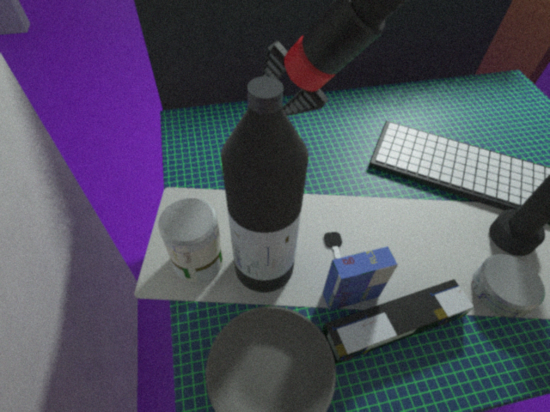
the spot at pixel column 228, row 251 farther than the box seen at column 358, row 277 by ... 120 millimeters
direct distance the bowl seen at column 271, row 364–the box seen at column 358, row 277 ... 156 millimeters
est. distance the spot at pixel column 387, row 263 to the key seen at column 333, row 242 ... 136 millimeters
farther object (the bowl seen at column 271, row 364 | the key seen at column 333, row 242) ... the key
